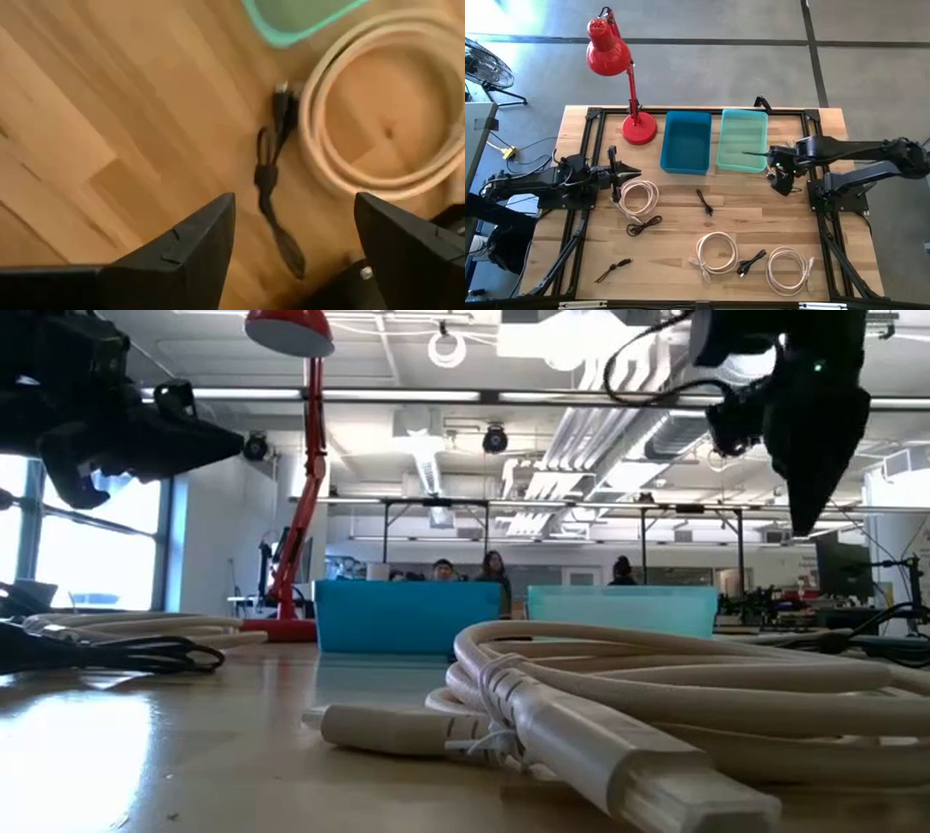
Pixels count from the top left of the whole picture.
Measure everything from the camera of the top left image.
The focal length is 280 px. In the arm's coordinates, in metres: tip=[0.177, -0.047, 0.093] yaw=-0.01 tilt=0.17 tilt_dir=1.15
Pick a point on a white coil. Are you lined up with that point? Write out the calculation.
White coil: pixel (397, 103)
Going straight down, the gripper lands at: (277, 151)
Gap right in the picture ≈ 0.096 m
Gap up in the picture ≈ 0.036 m
Picture right, in the arm's axes = (cos(yaw), sin(yaw)) = (cos(-0.01), sin(-0.01)) = (1.000, -0.010)
Picture up, in the arm's axes = (-sin(yaw), cos(yaw)) = (0.010, 1.000)
Move = gap right × picture right + gap up × picture up = 0.096 × (1.000, -0.010) + 0.036 × (0.010, 1.000) = (0.096, 0.035) m
Target = tip + move = (0.177, -0.047) + (0.096, 0.035) = (0.273, -0.012) m
Distance to move = √(0.096² + 0.035²) = 0.102 m
Lined up (within 0.02 m)? 0.102 ≥ 0.02, so no
